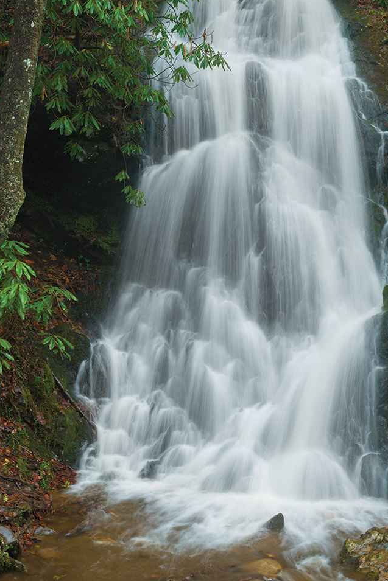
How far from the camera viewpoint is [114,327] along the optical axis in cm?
951

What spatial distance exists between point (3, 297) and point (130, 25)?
14.2 ft

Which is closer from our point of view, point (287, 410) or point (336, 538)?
point (336, 538)

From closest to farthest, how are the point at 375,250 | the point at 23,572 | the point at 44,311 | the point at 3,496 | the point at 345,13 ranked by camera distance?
the point at 23,572 → the point at 3,496 → the point at 44,311 → the point at 375,250 → the point at 345,13

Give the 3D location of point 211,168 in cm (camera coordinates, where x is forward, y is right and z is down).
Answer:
(1073, 36, -246)

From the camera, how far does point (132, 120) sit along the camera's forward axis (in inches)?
401

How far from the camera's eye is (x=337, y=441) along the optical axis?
735 cm

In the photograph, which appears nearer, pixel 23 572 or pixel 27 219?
pixel 23 572

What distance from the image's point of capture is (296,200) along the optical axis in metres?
10.5

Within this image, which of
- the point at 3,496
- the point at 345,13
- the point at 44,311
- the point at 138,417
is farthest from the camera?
the point at 345,13

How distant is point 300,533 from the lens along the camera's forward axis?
5743 millimetres

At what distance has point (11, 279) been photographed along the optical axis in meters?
5.52

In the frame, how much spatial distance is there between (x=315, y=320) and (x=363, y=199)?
9.52 feet

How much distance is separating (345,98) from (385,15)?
302 centimetres

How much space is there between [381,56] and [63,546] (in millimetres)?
11950

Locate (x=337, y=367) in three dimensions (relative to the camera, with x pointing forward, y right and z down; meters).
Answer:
(7.96, 2.20, 1.19)

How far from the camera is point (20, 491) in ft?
18.2

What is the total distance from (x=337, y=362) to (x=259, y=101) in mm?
6500

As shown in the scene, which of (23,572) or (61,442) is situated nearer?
(23,572)

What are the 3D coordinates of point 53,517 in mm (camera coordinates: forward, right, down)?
(5591, -1547, 2507)

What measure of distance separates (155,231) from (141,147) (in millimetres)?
1683

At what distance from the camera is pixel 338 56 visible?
12576 millimetres

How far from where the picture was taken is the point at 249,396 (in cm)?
835
